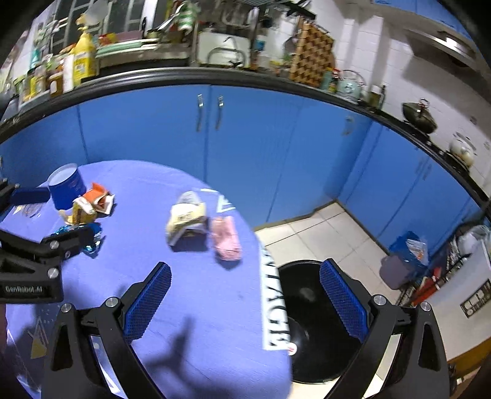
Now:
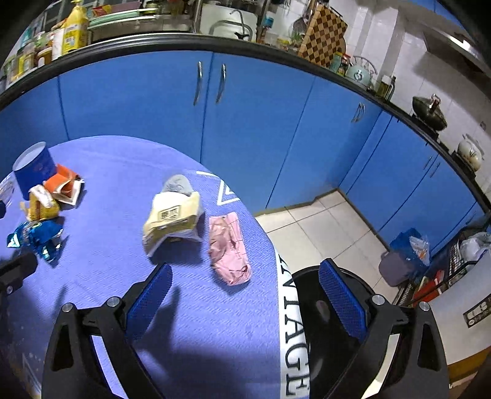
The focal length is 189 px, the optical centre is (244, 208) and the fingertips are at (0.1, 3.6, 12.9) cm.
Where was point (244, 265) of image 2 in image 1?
[236, 248]
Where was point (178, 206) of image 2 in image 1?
[191, 212]
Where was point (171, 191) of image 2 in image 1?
[184, 203]
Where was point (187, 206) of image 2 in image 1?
[197, 211]
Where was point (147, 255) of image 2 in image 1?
[170, 244]
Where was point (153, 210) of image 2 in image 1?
[172, 215]
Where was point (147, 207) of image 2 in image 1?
[166, 214]
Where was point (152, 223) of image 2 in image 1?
[173, 223]
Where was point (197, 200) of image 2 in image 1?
[204, 207]
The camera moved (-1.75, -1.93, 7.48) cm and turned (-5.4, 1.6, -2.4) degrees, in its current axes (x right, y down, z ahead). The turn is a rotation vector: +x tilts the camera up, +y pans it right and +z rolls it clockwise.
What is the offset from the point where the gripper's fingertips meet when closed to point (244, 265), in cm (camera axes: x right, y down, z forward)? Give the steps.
In image 1: (236, 248)
Lens distortion: small
Without the rotation = (236, 248) rotated by (5.4, -1.6, 2.4) degrees = (230, 229)
Parallax in y = 229 - 265 = -36 px
Pixels from centre = 229 - 208 = 21 px
Depth = (focal length * move down - pixels from centre * move ahead) / parallax = (189 * (-1.93) - 21 * 7.48) / (-36) = (-364.77 - 157.08) / (-36) = -521.85 / (-36) = 14.5 cm
Right of the camera ≈ -0.1 cm
Down from the camera ≈ 4.6 cm
From the fingertips = (right, down, depth) - fingertips = (-0.1, 4.6, 14.5) - (0.1, 3.6, 12.9) = (-0.2, 1.0, 1.6) cm
Is that point where the fingertips would close? maybe
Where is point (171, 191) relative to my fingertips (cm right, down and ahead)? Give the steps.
In image 1: (184, 203)
Lens distortion: too large to triangulate
Estimated depth ≈ 18.7 cm
Right of the camera ≈ -7.7 cm
Down from the camera ≈ -1.8 cm
From the fingertips = (right, down, depth) - fingertips = (-7.7, -1.8, 18.7) - (0.1, 3.6, 12.9) = (-7.8, -5.4, 5.8) cm
Is that point where the fingertips would close? no
